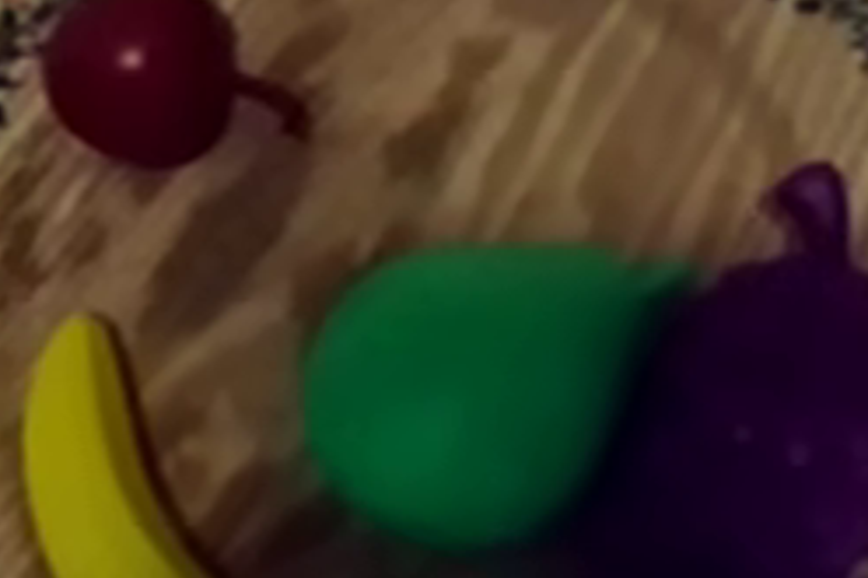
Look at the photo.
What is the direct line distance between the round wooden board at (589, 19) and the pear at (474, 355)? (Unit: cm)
11.0 centimeters
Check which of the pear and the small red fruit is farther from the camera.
the small red fruit
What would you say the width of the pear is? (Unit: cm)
6.0 centimeters
